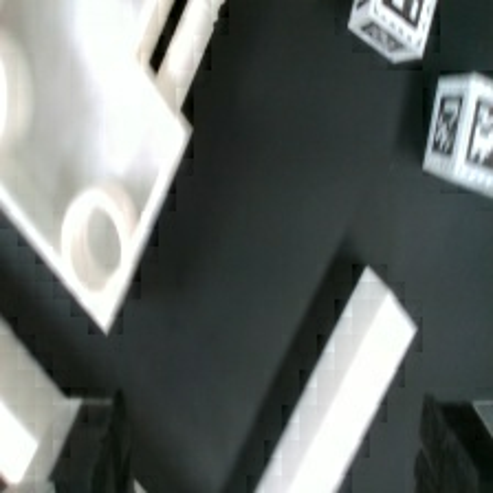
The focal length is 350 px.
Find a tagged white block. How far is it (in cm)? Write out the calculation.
Position in the image: (399, 29)
Opposite edges: (353, 31), (428, 31)
Apparent size = 428 − 353 = 75 px
Real size ≈ 3.9 cm
Distance from the camera = focal length × real size / apparent size = 350 × 3.9 / 75 = 18.2 cm
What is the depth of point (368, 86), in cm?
20.5
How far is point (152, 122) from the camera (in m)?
0.20
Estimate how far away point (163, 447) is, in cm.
22.2
